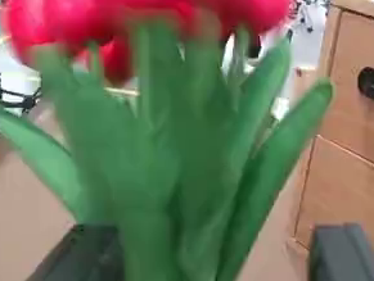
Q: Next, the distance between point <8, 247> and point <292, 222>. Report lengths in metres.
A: 0.335 m
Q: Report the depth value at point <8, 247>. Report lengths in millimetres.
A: 608 mm
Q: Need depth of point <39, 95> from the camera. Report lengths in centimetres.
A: 94.9 cm
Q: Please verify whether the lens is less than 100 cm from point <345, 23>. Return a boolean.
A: True
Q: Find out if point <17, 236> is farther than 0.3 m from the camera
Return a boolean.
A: True
